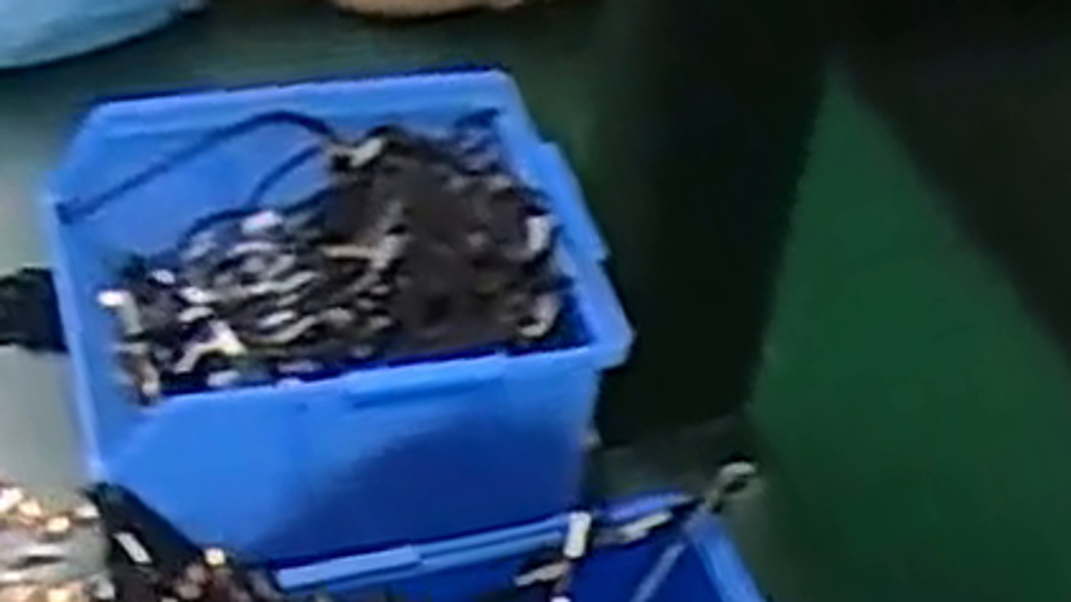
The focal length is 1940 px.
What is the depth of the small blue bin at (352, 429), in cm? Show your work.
Opposite edges: (61, 317), (625, 317)
Real size ≈ 15.1 cm
Size in the image = 625 - 61 = 564 px
Depth = focal length · real size / size in the image = 1940 · 15.1 / 564 = 51.9 cm
